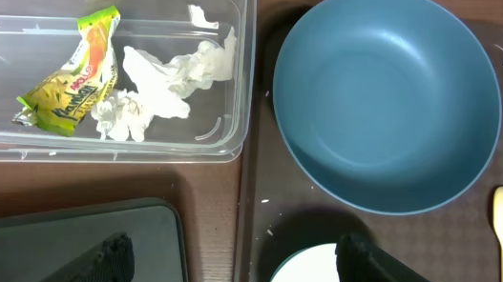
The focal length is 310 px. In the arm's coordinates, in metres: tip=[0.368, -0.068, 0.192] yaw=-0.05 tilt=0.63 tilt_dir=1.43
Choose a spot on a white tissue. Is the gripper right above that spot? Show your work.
White tissue: pixel (167, 82)
Going straight down, the gripper lands at: (218, 211)
Gap right in the picture ≈ -0.045 m
Gap up in the picture ≈ 0.109 m
Picture right, in the arm's axes = (cos(yaw), sin(yaw)) = (cos(-0.05), sin(-0.05)) = (0.999, -0.050)
Picture up, in the arm's axes = (-sin(yaw), cos(yaw)) = (0.050, 0.999)
Move = gap right × picture right + gap up × picture up = -0.045 × (0.999, -0.050) + 0.109 × (0.050, 0.999) = (-0.040, 0.111) m
Goal = tip + move = (0.368, -0.068) + (-0.040, 0.111) = (0.328, 0.043) m
Length of the move = √((-0.040)² + 0.111²) = 0.118 m
Lined up (within 0.02 m)? 0.118 ≥ 0.02, so no
